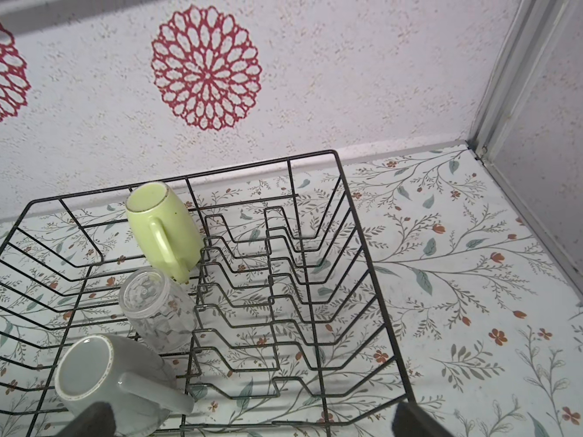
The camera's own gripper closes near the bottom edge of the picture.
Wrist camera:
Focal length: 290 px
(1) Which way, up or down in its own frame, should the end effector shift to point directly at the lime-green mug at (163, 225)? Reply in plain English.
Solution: The gripper should go down.
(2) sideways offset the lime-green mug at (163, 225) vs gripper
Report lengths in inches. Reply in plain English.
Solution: Best guess: 4.6 inches left.
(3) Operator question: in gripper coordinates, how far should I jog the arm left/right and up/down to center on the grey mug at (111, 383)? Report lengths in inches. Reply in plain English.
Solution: Move the gripper 4.8 inches left and 4.3 inches down.
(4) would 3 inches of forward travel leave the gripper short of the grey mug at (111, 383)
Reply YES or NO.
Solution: YES
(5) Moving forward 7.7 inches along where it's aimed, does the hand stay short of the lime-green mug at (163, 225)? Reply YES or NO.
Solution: YES
